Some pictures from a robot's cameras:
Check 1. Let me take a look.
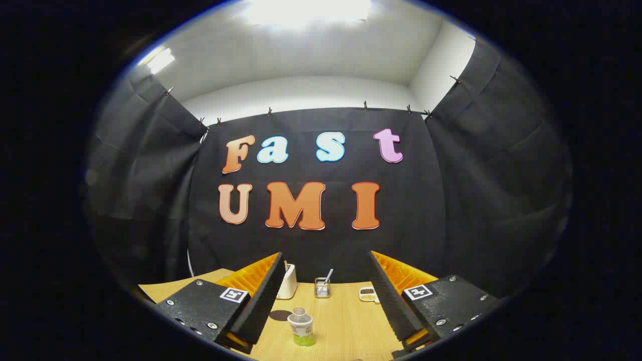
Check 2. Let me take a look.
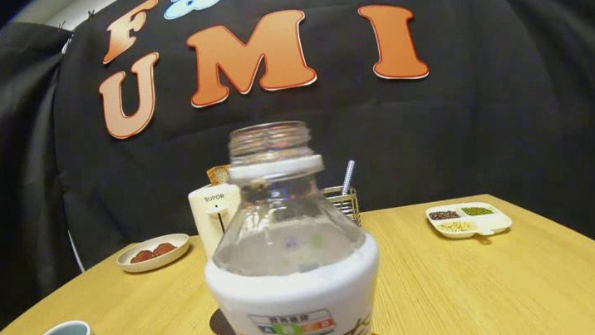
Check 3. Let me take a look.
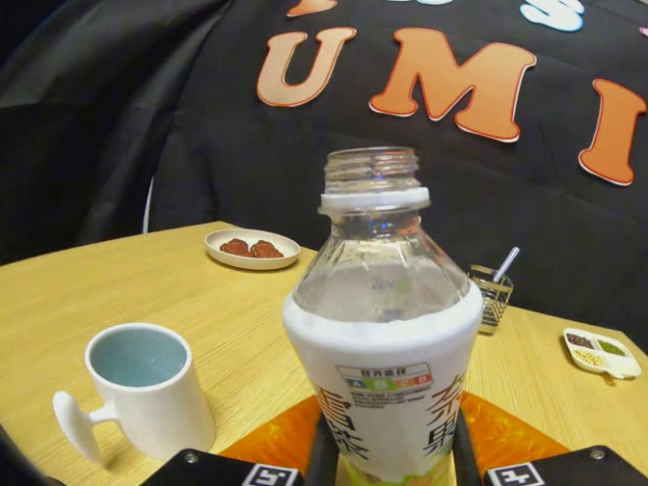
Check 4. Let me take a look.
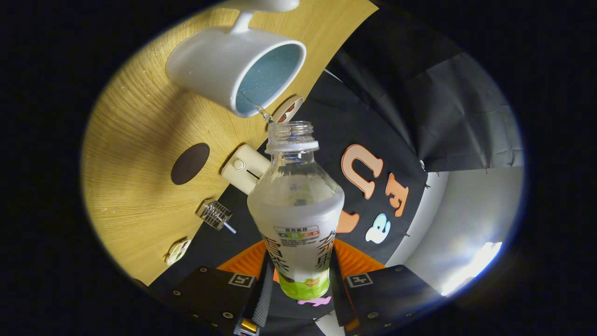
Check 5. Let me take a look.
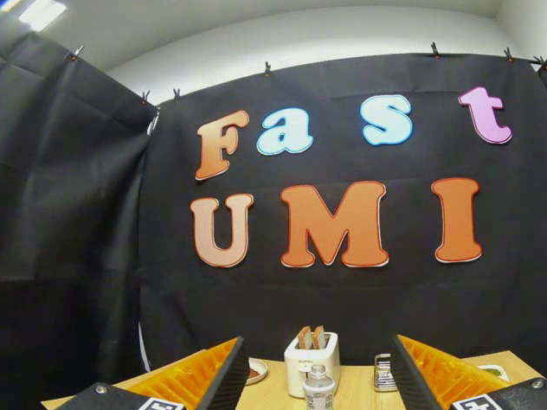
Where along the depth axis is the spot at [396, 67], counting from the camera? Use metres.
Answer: About 0.974 meters.
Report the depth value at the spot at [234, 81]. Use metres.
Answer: About 1.338 meters.
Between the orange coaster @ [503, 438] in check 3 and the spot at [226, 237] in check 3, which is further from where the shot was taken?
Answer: The spot at [226, 237] in check 3.
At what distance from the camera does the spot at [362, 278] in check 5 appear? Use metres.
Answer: About 0.795 meters.
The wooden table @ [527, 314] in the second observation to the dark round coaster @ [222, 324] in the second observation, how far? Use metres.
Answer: About 0.344 meters.
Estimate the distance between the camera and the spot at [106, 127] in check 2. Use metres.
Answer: About 0.777 meters.
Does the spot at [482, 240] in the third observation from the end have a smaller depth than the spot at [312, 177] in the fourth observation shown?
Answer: No.
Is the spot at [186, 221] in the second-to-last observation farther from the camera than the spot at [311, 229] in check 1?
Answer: No.
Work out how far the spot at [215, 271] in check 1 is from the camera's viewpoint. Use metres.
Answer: About 0.751 meters.
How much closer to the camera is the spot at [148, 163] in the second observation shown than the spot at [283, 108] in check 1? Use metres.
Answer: 0.486 meters.
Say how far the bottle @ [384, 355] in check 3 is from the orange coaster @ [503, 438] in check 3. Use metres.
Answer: About 0.069 meters.
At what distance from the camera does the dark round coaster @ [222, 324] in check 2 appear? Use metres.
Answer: About 0.254 meters.
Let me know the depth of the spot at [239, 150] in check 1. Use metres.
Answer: About 1.087 meters.
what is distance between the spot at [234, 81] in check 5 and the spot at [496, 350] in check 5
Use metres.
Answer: About 1.717 meters.
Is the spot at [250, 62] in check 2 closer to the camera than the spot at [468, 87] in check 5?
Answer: Yes.
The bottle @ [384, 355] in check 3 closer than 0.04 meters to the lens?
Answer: No.
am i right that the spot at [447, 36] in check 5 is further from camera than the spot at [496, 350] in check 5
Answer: Yes.
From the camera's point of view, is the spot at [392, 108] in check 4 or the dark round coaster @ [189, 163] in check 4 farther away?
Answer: The spot at [392, 108] in check 4.
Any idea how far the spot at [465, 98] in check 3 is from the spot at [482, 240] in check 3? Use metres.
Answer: About 0.359 meters.
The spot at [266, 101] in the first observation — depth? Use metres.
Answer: About 1.741 meters.
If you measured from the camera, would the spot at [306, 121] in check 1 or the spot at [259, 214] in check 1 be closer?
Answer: The spot at [259, 214] in check 1.
